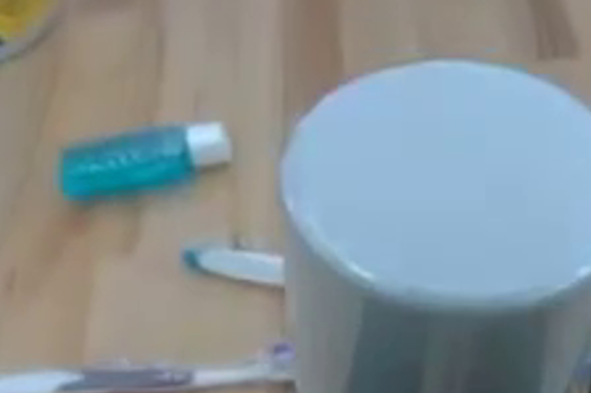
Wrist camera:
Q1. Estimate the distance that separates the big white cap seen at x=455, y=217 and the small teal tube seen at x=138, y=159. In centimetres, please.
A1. They're about 41.9 centimetres apart.

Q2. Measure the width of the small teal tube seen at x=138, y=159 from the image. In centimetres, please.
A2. 3.4 centimetres wide.

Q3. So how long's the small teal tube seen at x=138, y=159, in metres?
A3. Approximately 0.092 metres.

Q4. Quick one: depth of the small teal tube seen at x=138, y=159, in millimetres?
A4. Around 448 millimetres.

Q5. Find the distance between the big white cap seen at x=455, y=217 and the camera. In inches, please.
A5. Its depth is about 1.9 inches.

